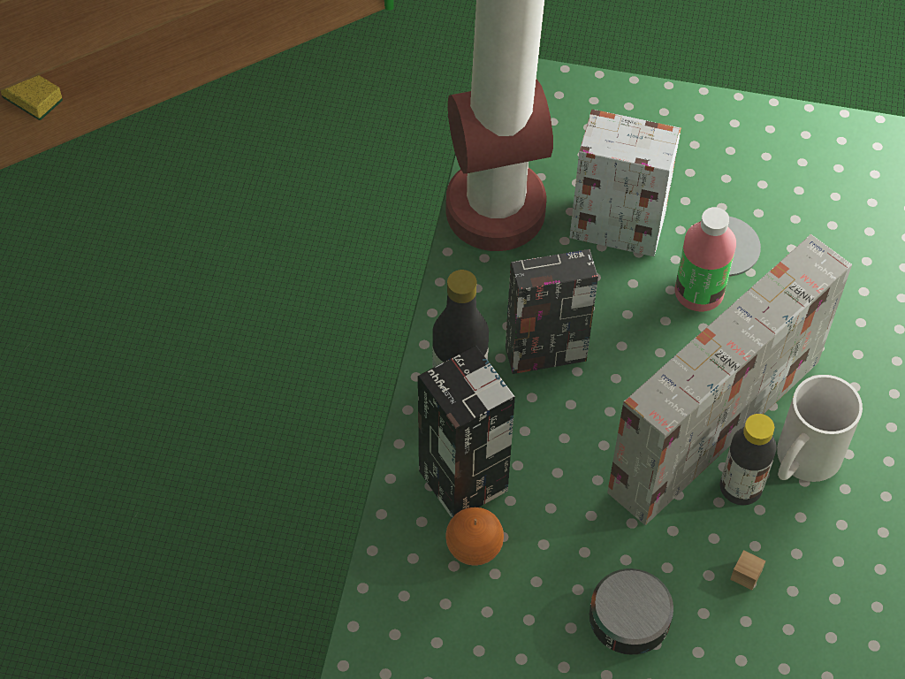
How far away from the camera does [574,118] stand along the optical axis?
2.23m

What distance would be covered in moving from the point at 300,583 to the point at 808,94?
4.255 feet

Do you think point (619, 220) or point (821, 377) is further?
point (619, 220)

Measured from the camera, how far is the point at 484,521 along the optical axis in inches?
73.24

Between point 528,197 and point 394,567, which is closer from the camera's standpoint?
point 394,567

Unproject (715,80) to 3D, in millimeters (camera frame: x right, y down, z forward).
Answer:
(474, -468, 3211)

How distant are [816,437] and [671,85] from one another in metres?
0.58

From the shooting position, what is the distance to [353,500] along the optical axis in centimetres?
274.2

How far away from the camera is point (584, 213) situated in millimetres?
2079

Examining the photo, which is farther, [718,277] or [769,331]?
[718,277]

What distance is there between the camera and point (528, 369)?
6.627ft

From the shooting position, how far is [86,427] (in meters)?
2.81

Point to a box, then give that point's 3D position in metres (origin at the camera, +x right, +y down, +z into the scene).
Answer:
(726, 378), at (0.276, 0.040, 1.793)

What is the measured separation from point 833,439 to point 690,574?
20.7cm

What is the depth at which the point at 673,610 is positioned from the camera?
1.83 meters

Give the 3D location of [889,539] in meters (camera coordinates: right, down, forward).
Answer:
(0.470, 0.215, 1.914)

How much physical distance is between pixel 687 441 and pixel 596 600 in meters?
0.19

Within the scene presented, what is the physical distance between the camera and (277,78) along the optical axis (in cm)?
320.3
